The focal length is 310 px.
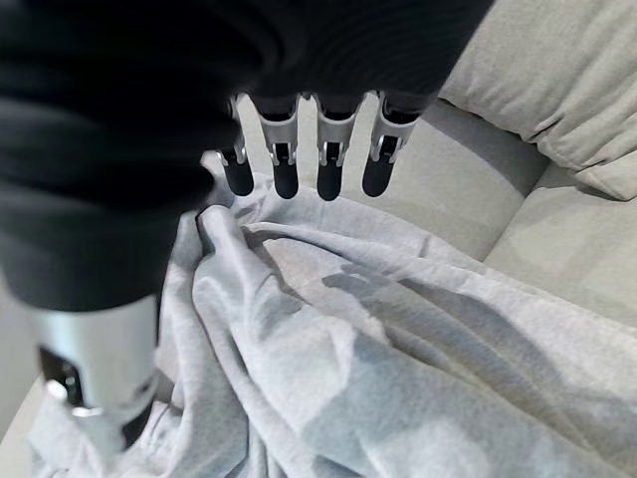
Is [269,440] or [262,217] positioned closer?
[269,440]

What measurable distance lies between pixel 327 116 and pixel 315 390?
114 mm

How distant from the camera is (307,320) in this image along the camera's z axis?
0.143 meters

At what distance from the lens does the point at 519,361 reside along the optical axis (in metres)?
0.192

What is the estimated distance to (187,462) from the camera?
0.143 metres

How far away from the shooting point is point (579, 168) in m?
0.351

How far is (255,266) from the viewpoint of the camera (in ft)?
0.559

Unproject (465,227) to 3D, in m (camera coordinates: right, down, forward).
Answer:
(0.226, -0.037, 0.440)

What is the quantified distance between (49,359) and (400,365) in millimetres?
114

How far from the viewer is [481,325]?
21.5 cm

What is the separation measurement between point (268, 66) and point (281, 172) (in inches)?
4.18

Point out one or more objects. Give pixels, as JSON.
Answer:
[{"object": "folds", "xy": [398, 348]}]

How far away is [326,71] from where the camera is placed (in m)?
0.068

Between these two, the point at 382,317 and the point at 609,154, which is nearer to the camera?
the point at 382,317

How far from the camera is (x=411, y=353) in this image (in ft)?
0.506

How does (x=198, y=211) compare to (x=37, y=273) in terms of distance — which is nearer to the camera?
(x=37, y=273)

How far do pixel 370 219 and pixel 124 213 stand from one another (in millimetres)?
259

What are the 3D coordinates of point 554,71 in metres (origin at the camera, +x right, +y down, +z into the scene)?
(0.250, -0.183, 0.311)
